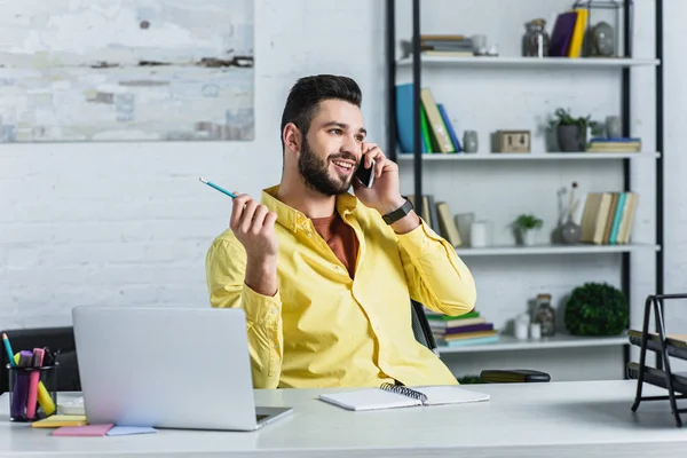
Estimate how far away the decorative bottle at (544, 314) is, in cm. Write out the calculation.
Edges: (545, 293), (545, 336)
Real size ≈ 19.0 cm
Size in the image = 336 − 293 = 43 px
Focal length ≈ 980 px
Distance = focal length × real size ÷ size in the image = 980 × 19.0 ÷ 43 = 433.0 cm
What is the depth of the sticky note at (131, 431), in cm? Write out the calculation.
Edges: (108, 430), (156, 430)
Real size ≈ 8.2 cm
Size in the image = 156 − 108 = 48 px
Distance = focal length × real size ÷ size in the image = 980 × 8.2 ÷ 48 = 167.4 cm
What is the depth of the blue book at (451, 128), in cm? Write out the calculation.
Edges: (440, 103), (459, 152)
Real size ≈ 21.7 cm
Size in the image = √((459 − 440)² + (152 − 103)²) = 53 px
Distance = focal length × real size ÷ size in the image = 980 × 21.7 ÷ 53 = 401.2 cm
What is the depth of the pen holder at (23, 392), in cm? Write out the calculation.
Edges: (30, 367), (30, 421)
Real size ≈ 10.1 cm
Size in the image = 421 − 367 = 54 px
Distance = focal length × real size ÷ size in the image = 980 × 10.1 ÷ 54 = 183.3 cm
